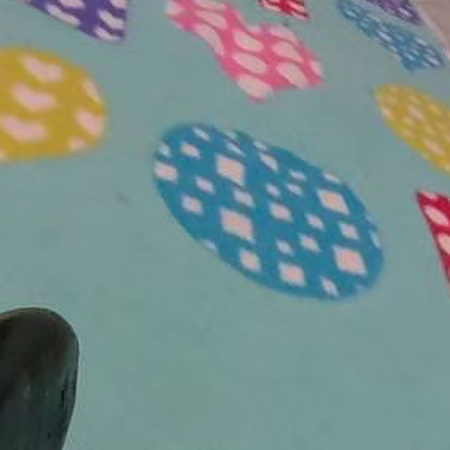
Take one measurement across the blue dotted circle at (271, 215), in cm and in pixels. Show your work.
True size ≈ 12.6 cm
Edge pixels: (156, 154), (378, 273)
Apparent size = √((378 - 156)² + (273 - 154)²) = 252 px
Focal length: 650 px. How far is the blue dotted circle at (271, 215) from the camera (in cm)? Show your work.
Distance = focal length · true size / apparent size = 650 · 12.6 / 252 = 32.5 cm
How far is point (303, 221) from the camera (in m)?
0.337
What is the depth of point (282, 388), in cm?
24.6
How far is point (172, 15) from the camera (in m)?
0.435
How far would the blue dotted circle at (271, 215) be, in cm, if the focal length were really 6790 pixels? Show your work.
Distance = focal length · true size / apparent size = 6790 · 12.6 / 252 = 339.5 cm
